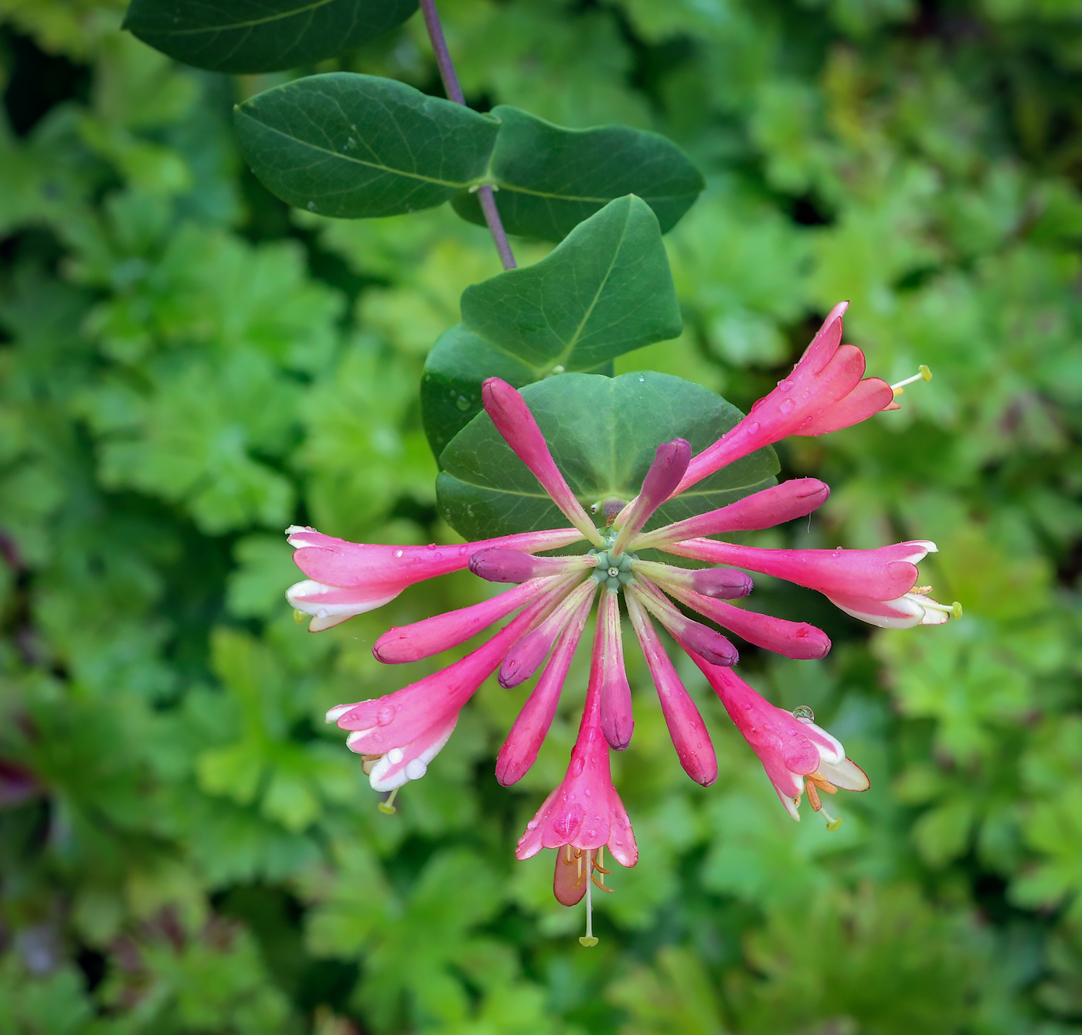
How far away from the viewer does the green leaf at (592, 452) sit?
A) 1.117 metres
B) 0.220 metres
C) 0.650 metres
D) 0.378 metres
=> B
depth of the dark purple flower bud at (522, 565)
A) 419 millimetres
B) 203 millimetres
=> B
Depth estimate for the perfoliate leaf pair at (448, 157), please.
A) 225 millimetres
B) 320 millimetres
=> A
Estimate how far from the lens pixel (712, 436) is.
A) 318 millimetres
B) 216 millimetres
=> B
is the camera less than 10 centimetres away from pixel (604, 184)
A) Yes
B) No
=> B
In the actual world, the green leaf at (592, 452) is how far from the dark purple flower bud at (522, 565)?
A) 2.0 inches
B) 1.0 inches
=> B
